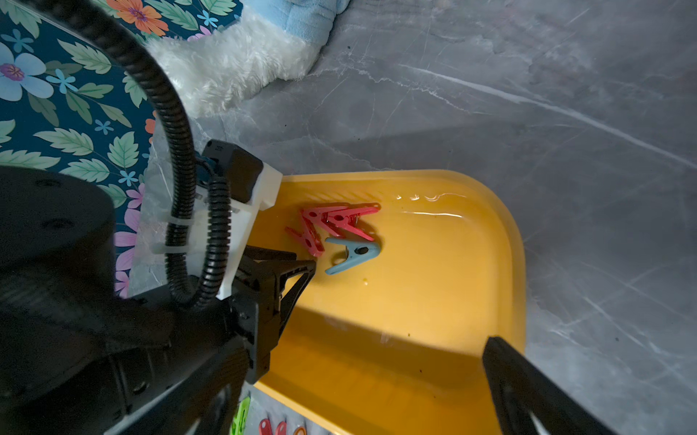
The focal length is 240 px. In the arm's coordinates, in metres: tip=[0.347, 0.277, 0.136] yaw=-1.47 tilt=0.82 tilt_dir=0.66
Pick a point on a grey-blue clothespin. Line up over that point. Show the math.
Grey-blue clothespin: at (364, 251)
Spot straight below the gripper: (433, 308)
Gap right in the picture: about -0.057 m
Gap up in the picture: about 0.043 m
Picture right, in the arm's axes = (cos(yaw), sin(yaw)) = (cos(-1.47), sin(-1.47)) = (0.101, -0.995)
Picture up, in the arm's axes = (-sin(yaw), cos(yaw)) = (0.995, 0.101)
Move = gap right * picture right + gap up * picture up = -0.057 * (0.101, -0.995) + 0.043 * (0.995, 0.101) = (0.037, 0.061) m
Target = tip + move = (0.347, 0.277) + (0.037, 0.061) = (0.384, 0.338) m
Length of the move = sqrt(0.037^2 + 0.061^2) = 0.071 m
Lined up before moving (within 0.02 m)? 0.071 >= 0.02, so no
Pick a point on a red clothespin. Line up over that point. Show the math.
Red clothespin: at (342, 218)
Spot straight below the gripper: (433, 308)
Gap right in the picture: about -0.076 m
Gap up in the picture: about 0.072 m
Picture right, in the arm's axes = (cos(yaw), sin(yaw)) = (cos(-1.47), sin(-1.47)) = (0.101, -0.995)
Picture up, in the arm's axes = (-sin(yaw), cos(yaw)) = (0.995, 0.101)
Move = gap right * picture right + gap up * picture up = -0.076 * (0.101, -0.995) + 0.072 * (0.995, 0.101) = (0.064, 0.083) m
Target = tip + move = (0.347, 0.277) + (0.064, 0.083) = (0.411, 0.360) m
Length of the move = sqrt(0.064^2 + 0.083^2) = 0.105 m
Lined up before moving (within 0.02 m)? 0.105 >= 0.02, so no
